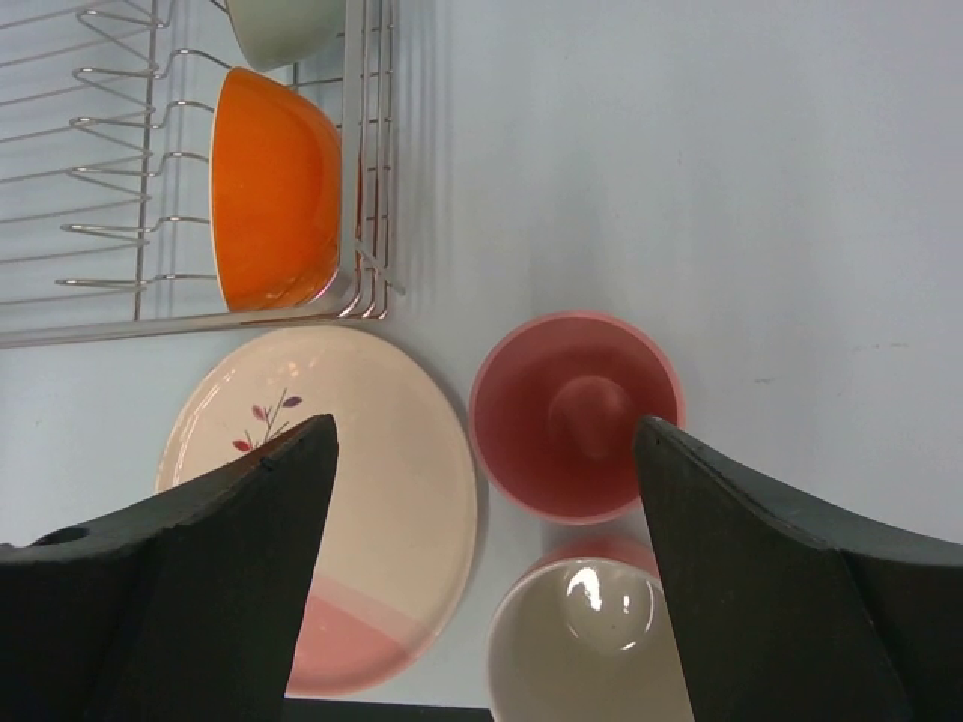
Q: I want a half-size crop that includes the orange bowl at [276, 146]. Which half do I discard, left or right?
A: Right
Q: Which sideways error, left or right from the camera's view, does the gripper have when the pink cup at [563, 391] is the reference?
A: Left
